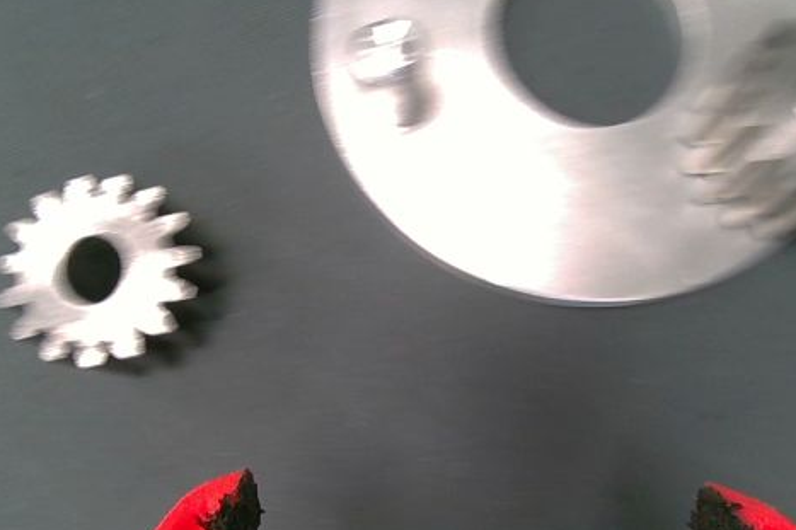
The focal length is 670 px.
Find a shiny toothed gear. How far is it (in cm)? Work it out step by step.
Location: (91, 333)
Edge pixels: (97, 181), (97, 365)
Apparent size = 365 - 181 = 184 px
True size: about 4.1 cm
Depth = focal length * true size / apparent size = 670 * 4.1 / 184 = 14.9 cm
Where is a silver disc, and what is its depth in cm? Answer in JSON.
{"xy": [549, 207], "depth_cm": 15.7}
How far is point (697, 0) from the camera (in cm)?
16.4
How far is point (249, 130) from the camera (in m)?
0.166
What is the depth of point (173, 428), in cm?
15.6
